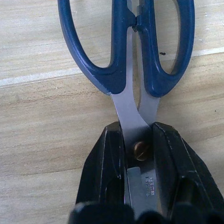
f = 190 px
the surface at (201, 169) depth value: 2.6 inches
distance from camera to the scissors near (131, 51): 3.7 inches
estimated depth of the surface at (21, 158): 4.6 inches
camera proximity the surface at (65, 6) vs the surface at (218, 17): The surface at (65, 6)
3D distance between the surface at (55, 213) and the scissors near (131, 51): 4.1 inches
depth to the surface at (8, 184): 4.5 inches
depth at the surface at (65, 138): 4.6 inches
